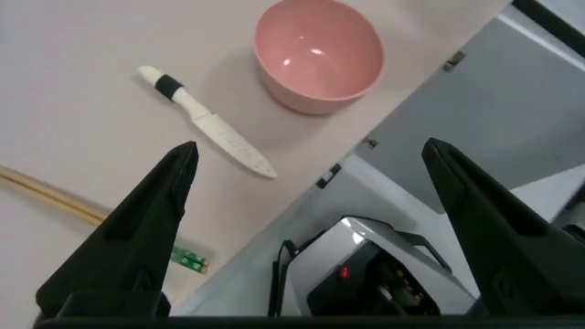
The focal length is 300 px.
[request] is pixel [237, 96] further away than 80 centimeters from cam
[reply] Nope.
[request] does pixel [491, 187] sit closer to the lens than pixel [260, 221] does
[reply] Yep.
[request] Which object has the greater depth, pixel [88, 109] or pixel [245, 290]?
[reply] Pixel [245, 290].
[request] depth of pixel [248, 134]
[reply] 35.7 centimeters.
